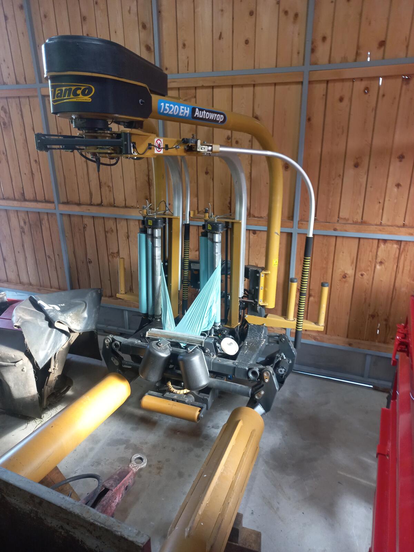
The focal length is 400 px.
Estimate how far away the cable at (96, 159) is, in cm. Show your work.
Opposite edges: (77, 152), (119, 159)
Real size ≈ 21.6 cm
Size in pixels = √((119 − 77)² + (159 − 152)²) = 43 px
Distance from the camera = focal length × real size / size in pixels = 400 × 21.6 / 43 = 200.9 cm
